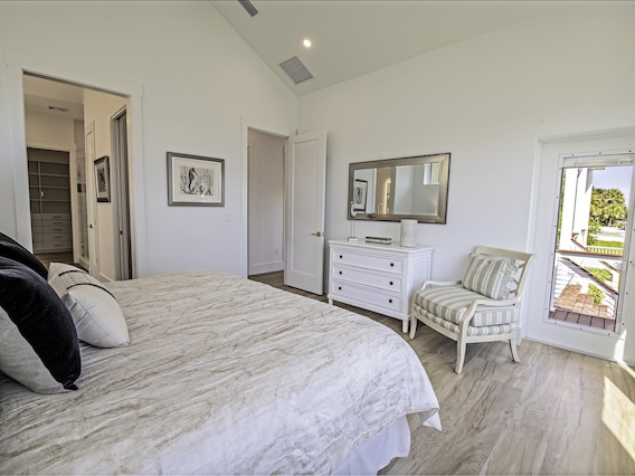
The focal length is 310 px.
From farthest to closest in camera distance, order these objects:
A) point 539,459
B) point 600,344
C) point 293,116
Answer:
point 293,116, point 600,344, point 539,459

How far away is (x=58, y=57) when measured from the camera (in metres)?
2.70

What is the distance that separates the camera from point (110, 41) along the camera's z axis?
2967mm

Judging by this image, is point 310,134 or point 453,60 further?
point 310,134

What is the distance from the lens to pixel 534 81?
2712 millimetres

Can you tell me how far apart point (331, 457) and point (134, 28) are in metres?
3.95

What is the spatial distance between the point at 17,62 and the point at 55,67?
24cm

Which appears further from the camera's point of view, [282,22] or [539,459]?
[282,22]

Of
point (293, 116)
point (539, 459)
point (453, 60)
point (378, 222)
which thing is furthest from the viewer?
point (293, 116)

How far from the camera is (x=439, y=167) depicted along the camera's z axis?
3320 millimetres

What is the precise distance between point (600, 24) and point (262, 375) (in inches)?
136

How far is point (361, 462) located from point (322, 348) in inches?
21.3

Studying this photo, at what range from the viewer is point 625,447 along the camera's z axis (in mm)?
1644

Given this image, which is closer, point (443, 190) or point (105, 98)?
point (443, 190)

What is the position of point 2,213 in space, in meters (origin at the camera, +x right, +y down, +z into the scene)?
(-2.57, -0.20, 2.55)

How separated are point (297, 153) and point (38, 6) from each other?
2856 mm

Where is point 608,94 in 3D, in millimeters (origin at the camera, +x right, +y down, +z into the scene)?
(2250, -1109, 2394)

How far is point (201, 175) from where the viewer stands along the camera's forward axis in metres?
3.68

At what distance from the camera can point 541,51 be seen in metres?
2.66

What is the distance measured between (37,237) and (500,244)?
860 cm

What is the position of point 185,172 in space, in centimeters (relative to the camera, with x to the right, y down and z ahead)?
(-151, -74, 355)

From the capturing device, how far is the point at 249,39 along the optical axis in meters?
3.92

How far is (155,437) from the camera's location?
2.50 feet
